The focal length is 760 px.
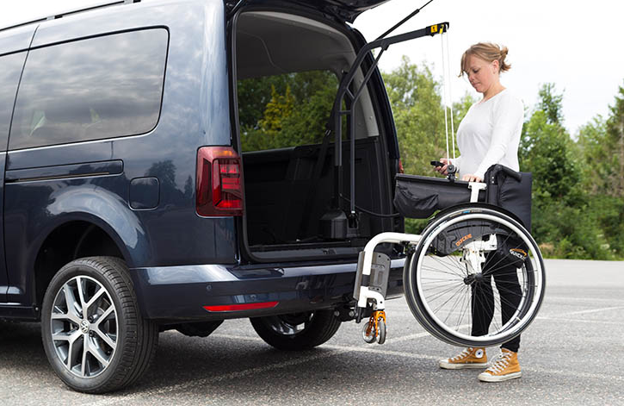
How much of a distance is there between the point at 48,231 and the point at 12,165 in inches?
21.1

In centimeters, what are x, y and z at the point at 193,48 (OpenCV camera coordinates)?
(-62, -80, 400)

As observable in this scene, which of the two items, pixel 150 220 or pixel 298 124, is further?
pixel 298 124

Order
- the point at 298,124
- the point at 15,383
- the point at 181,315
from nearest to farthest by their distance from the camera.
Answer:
the point at 181,315
the point at 15,383
the point at 298,124

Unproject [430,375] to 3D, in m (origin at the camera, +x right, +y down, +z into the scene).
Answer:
(0.73, 1.06, 4.72)

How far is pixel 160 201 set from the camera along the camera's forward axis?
154 inches

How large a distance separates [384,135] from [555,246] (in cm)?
2553

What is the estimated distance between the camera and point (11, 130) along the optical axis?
15.3ft

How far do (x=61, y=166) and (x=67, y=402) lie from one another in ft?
4.21

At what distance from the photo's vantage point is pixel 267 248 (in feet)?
13.7

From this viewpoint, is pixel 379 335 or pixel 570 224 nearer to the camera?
pixel 379 335

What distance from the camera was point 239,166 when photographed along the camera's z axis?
3.95 metres

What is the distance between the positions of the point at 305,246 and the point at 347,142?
103cm

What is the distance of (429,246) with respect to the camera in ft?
13.2

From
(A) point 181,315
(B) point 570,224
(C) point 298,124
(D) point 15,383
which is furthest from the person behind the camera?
(B) point 570,224

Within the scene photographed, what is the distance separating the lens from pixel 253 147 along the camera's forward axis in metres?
6.65

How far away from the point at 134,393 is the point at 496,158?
2421 mm

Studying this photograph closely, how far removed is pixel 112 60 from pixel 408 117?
43050 mm

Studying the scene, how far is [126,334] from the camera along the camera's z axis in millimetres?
3983

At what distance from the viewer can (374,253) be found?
4280 mm

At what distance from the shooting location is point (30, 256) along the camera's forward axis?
4464 mm

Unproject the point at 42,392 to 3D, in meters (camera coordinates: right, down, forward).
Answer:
(-1.52, 1.07, 4.34)

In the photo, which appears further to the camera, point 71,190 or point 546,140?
point 546,140
